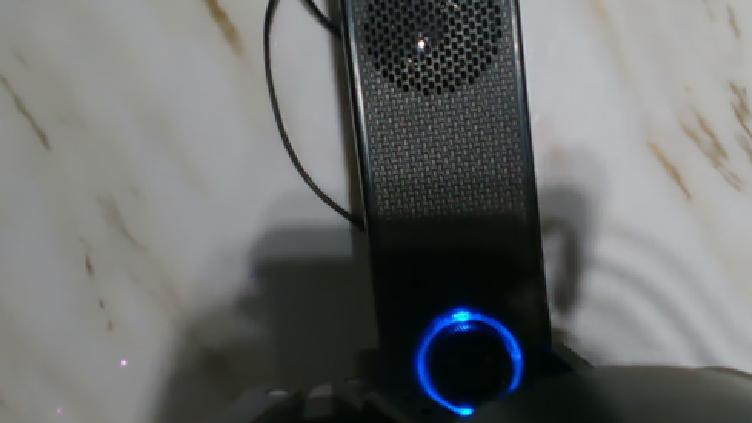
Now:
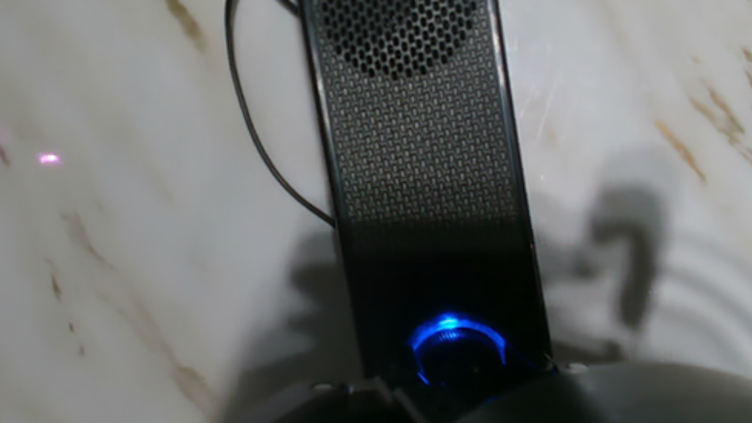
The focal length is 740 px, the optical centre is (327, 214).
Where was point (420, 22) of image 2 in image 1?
[451, 45]
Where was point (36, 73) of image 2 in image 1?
[80, 64]
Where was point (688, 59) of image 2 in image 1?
[680, 88]
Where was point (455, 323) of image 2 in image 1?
[468, 316]
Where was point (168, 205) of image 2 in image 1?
[198, 194]
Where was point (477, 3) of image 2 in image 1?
[503, 32]
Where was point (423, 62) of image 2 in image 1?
[452, 81]
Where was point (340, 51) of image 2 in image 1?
[378, 67]
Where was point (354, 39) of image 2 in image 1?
[391, 57]
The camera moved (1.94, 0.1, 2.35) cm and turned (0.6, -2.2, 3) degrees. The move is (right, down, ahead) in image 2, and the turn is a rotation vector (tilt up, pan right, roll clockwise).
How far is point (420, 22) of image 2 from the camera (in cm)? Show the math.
Same point in image 1: (451, 45)
Lens distortion: small
With the camera's turn undone = (451, 45) rotated by (-0.6, 2.2, -3) degrees = (471, 45)
Shift in x = 471 − 420 = 51 px
Pixels from centre = 471 − 327 = 144 px
Depth = (focal length × move right − pixels from centre × move ahead) / shift = (740 × 1.94 − 144 × 2.35) / 51 = (1435.6 − 338.4) / 51 = 1097.2 / 51 = 21.5 cm
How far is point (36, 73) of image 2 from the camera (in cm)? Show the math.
Same point in image 1: (80, 64)
Lens distortion: small
With the camera's turn undone = (80, 64) rotated by (-0.6, 2.2, -3) degrees = (104, 86)
Shift in x = 104 − 36 = 68 px
Pixels from centre = 104 − 327 = -223 px
Depth = (focal length × move right − pixels from centre × move ahead) / shift = (740 × 1.94 − (-223) × 2.35) / 68 = (1435.6 − (-524.05)) / 68 = 1959.65 / 68 = 28.8 cm
